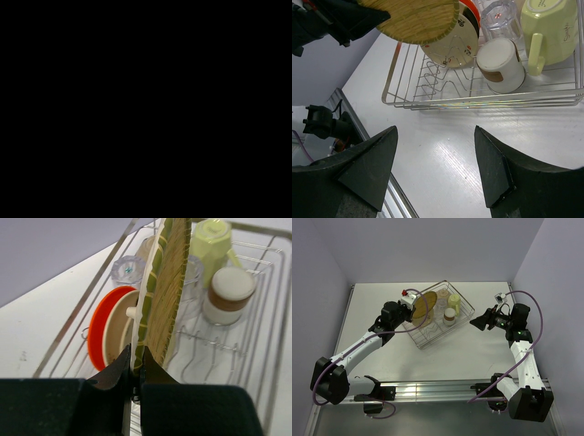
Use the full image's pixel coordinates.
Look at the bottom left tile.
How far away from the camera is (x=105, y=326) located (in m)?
0.234

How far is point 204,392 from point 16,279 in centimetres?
53.0

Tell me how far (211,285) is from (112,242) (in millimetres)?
340

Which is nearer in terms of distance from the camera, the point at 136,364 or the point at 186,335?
the point at 136,364

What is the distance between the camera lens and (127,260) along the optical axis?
0.320 metres

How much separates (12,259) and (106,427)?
0.479m

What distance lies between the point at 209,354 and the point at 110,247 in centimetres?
38.7

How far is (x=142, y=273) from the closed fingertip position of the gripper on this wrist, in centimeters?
19.2

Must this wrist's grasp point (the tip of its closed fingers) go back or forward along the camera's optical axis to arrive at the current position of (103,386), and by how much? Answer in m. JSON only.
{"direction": "back", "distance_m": 0.083}

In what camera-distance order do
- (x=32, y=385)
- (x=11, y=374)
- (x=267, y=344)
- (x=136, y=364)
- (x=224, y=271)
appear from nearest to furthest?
(x=32, y=385)
(x=136, y=364)
(x=224, y=271)
(x=267, y=344)
(x=11, y=374)

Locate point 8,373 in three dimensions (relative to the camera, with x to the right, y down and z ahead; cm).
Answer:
(-29.6, 9.9, 38.3)

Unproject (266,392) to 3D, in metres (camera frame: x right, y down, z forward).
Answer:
(0.213, 0.113, 0.309)

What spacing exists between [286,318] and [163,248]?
383 mm

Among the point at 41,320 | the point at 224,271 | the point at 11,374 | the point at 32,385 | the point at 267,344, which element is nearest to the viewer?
the point at 32,385

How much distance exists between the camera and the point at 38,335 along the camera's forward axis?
1.355ft

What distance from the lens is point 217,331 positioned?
0.360m

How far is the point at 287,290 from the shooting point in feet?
1.254

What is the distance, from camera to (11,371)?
0.385 m

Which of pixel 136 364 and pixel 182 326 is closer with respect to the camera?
pixel 136 364

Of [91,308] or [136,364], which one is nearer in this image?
[136,364]

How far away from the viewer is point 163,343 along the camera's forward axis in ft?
0.722

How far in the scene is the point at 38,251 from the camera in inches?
16.09

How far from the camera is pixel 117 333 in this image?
24.1 centimetres

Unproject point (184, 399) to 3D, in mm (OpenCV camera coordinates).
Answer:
(7, 13, 33)

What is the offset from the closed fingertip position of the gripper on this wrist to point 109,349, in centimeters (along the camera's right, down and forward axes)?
(-4.2, 1.1, 9.2)

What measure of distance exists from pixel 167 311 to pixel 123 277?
0.136m

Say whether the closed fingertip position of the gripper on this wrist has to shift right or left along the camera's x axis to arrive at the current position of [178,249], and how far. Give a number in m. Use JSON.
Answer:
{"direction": "right", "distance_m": 0.039}
